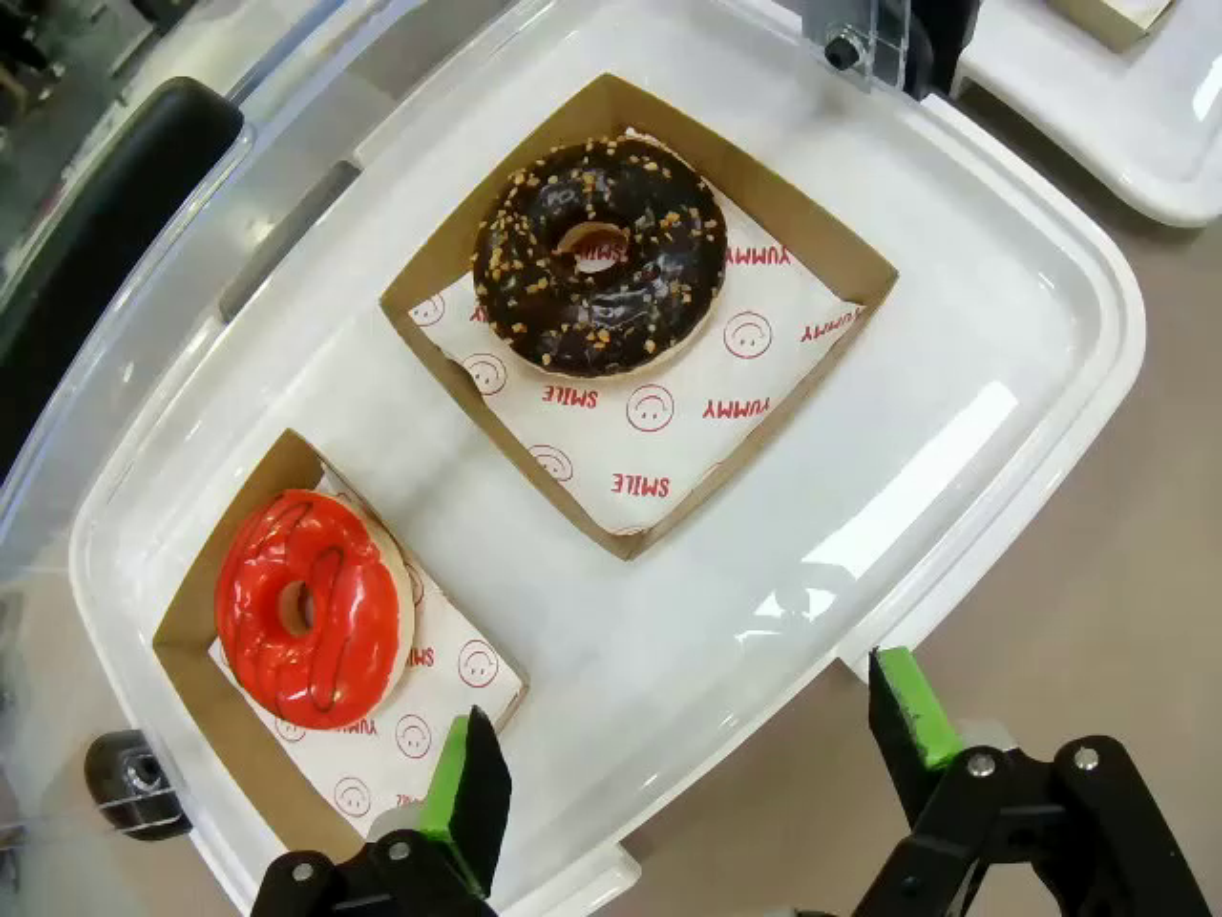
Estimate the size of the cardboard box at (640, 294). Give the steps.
Real size ≈ 14.4 cm
Endpoints: (499, 444), (762, 167)
Size in pixels = √((762 − 499)² + (444 − 167)²) = 382 px
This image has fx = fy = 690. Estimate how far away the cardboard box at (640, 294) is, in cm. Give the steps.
Distance from the camera = focal length × real size / size in pixels = 690 × 14.4 / 382 = 26.0 cm
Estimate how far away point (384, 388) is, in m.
0.28
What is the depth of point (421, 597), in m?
0.25
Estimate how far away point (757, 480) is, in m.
0.24
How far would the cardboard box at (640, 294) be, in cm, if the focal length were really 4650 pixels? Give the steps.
Distance from the camera = focal length × real size / size in pixels = 4650 × 14.4 / 382 = 175.3 cm
